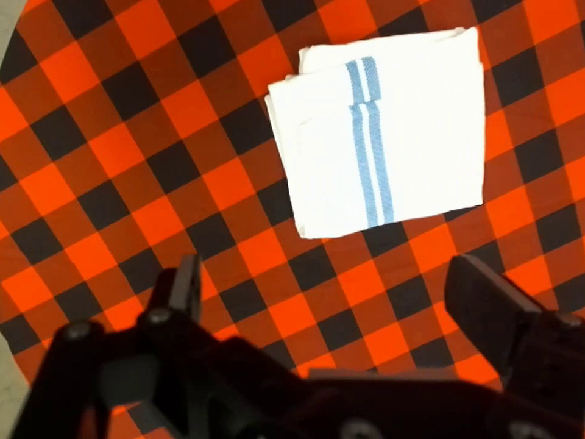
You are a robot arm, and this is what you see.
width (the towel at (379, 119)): 17.6 centimeters
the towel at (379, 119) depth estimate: 38.3 centimeters
